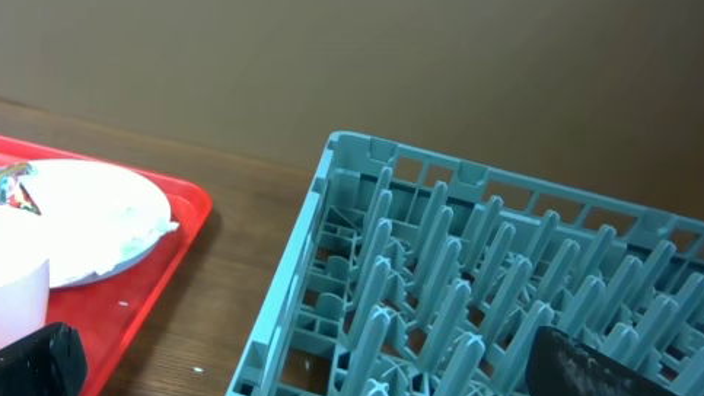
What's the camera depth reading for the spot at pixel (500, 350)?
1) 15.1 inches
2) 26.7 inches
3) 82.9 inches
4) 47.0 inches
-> 1)
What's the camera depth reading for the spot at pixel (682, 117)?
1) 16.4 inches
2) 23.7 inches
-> 2)
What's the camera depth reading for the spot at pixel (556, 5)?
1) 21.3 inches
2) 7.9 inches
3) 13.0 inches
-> 1)
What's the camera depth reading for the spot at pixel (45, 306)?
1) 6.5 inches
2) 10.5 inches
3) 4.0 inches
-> 2)
